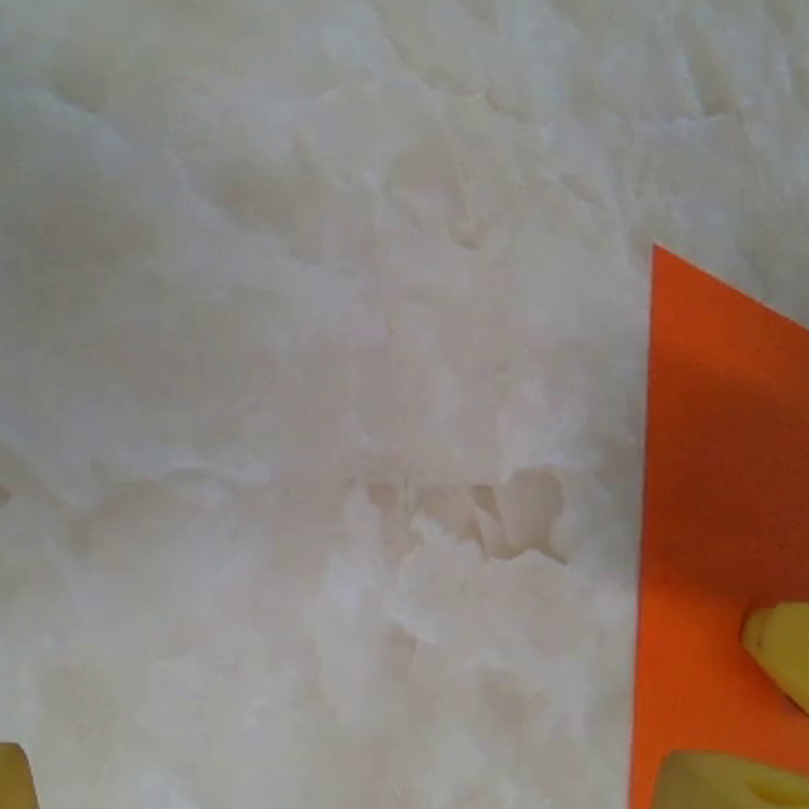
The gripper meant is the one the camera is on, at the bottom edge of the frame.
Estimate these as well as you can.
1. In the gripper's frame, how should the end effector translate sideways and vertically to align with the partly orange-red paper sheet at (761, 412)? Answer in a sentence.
You'd move 16.3 cm to the right and 5.4 cm down.
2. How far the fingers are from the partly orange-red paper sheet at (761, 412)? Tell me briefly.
approx 30.0 cm
